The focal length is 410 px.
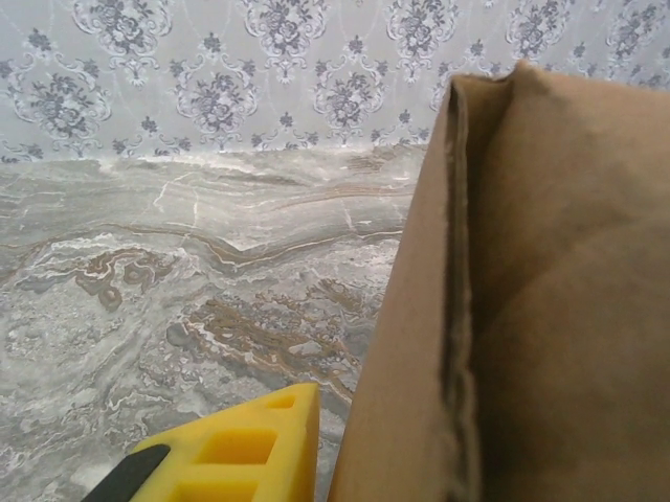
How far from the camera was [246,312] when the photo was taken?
0.226m

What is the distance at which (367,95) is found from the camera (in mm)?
376

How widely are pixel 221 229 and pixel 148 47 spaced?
15.4 cm

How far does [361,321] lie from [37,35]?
296mm

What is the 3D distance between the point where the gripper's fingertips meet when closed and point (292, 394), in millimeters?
16

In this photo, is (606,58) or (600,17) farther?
(606,58)

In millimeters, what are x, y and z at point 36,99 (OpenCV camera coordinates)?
(-230, -115, 307)

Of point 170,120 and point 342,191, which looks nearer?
point 342,191

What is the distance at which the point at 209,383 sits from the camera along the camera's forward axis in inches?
7.60

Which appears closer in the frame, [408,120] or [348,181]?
[348,181]

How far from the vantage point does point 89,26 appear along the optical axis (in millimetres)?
286

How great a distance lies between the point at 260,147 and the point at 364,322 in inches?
8.78

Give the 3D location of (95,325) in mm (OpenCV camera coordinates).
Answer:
(-126, 38, 210)

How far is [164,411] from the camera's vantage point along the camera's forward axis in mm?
181

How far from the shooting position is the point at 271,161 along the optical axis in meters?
0.345

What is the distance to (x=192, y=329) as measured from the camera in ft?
0.703

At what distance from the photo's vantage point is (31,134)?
0.322m

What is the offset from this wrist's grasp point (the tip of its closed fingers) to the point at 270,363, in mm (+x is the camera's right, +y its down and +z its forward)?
(-36, 20, 111)

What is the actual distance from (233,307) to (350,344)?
6.7cm

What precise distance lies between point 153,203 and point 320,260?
0.129 m

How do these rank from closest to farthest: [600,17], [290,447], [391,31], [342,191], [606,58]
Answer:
[290,447] < [342,191] < [391,31] < [600,17] < [606,58]

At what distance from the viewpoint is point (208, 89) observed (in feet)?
1.099

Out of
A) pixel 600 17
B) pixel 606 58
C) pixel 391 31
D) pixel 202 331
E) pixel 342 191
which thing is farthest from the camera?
pixel 606 58

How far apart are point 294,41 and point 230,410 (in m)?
0.322

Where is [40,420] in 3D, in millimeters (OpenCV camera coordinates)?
(-128, 72, 173)

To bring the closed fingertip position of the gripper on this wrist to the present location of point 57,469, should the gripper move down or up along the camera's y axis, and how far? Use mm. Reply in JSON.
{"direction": "down", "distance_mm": 51}

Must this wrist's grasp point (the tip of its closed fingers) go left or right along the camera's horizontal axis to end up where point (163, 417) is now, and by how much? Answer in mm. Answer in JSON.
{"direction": "left", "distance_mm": 79}
